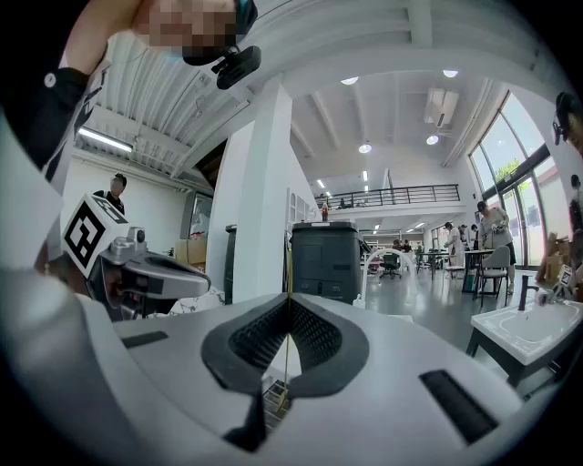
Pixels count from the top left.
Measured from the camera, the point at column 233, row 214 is 1.667m away.
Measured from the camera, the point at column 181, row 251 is 1.367m away.
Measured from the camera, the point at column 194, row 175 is 2.700m away.
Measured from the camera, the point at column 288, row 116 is 1.035m away.
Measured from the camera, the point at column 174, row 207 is 3.048m away.
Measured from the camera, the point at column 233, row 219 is 1.662m away.
